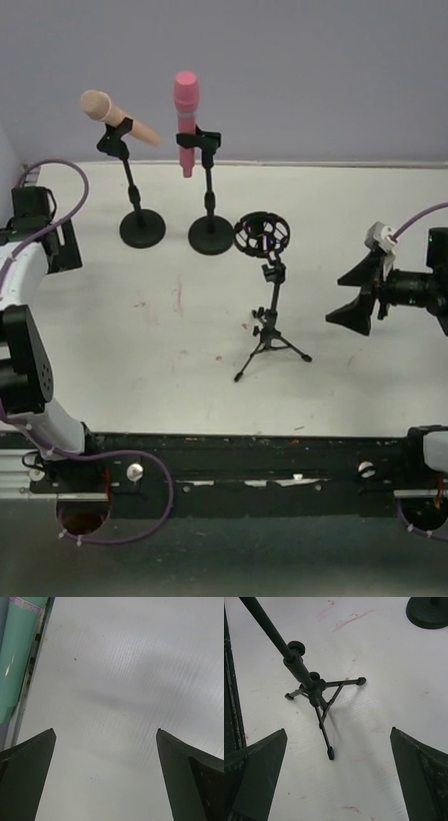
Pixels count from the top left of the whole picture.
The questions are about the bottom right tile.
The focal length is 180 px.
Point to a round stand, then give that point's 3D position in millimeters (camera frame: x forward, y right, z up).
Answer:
[433, 611], at (368, 203, 204)

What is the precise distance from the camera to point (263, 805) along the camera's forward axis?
0.357 ft

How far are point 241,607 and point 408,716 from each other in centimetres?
54.6

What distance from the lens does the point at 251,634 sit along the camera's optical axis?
483 mm

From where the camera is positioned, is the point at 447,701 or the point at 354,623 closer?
the point at 447,701

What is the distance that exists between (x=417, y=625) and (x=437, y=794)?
15.64 inches

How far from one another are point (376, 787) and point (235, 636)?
0.50 metres

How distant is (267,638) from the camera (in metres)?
0.47

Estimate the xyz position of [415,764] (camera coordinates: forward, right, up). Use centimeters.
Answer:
(9.6, 4.3, -3.0)

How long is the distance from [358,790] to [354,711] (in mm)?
137

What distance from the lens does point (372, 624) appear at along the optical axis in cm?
41.0

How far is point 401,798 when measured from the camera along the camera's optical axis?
27.6 centimetres

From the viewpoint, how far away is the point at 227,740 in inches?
15.09

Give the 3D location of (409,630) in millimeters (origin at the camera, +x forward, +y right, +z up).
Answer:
(382, 158, 167)

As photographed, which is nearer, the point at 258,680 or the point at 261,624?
the point at 261,624

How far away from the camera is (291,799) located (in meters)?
0.31

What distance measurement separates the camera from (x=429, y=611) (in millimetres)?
370

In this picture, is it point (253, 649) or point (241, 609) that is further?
point (241, 609)
